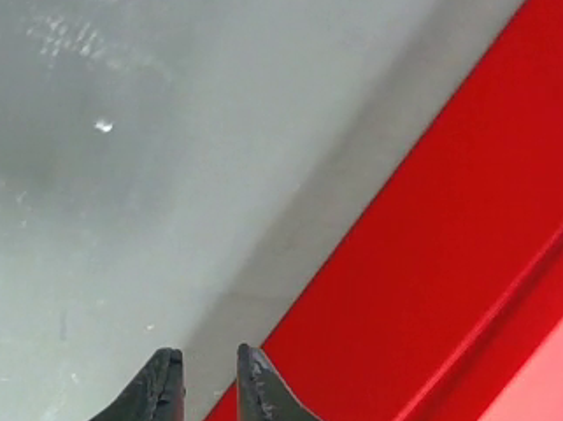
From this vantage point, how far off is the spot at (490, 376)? roughly 18.7 cm
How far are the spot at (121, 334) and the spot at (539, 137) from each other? roughly 12.9 cm
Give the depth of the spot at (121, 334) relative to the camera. roughly 19.6 cm
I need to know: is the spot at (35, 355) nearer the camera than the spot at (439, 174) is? yes
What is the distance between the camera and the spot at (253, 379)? roughly 11.8 cm
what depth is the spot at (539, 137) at roughly 19.8 cm
